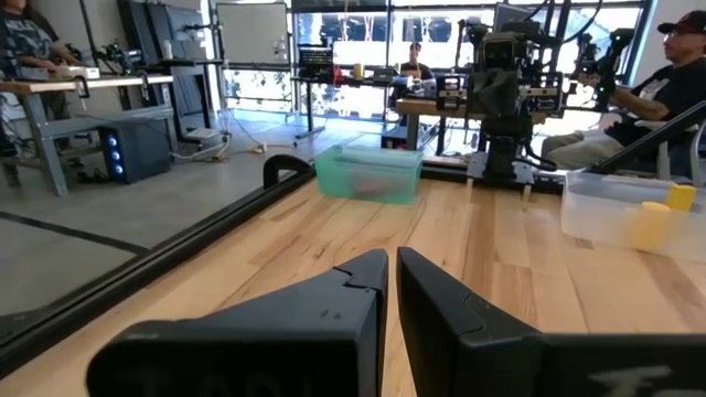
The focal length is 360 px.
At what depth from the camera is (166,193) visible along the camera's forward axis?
3.052m

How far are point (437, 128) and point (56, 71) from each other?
10.530 ft

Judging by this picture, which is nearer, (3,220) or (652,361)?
(652,361)

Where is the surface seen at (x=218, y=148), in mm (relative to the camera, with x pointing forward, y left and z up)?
(4291, 1656, 649)

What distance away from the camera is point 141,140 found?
332.0cm

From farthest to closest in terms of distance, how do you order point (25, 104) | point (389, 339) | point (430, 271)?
1. point (25, 104)
2. point (389, 339)
3. point (430, 271)

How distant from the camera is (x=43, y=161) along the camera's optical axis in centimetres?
291.3

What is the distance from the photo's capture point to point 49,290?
5.887 feet

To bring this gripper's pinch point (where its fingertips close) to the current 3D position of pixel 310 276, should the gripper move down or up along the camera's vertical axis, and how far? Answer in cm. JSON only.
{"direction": "down", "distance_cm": 6.8}

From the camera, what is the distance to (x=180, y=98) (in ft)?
14.433

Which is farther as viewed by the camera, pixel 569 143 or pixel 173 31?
pixel 173 31

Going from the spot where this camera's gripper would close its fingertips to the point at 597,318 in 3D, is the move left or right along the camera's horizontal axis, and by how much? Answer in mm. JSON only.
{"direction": "right", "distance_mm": 233}

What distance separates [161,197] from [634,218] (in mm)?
3202

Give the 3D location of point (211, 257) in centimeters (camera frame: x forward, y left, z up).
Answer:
(45.4, 18.5, -7.1)

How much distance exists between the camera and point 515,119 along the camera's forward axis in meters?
0.653

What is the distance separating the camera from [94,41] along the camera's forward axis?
3615mm

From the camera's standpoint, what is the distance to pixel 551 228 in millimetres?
546

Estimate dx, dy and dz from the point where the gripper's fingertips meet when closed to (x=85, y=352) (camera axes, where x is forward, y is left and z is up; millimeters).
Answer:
(197, 245, -111)

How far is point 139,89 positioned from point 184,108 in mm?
716

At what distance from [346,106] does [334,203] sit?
15.363ft

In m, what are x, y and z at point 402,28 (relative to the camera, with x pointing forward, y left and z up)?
(4.302, -0.551, 2.106)

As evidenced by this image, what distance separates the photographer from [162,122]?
136.64 inches

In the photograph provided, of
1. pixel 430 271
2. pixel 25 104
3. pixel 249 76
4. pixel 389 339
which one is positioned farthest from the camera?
pixel 249 76

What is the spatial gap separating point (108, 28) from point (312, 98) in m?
2.452

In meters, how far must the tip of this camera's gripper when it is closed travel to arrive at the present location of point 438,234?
0.427

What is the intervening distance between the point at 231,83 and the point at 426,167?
497.5cm

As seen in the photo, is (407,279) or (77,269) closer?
(407,279)
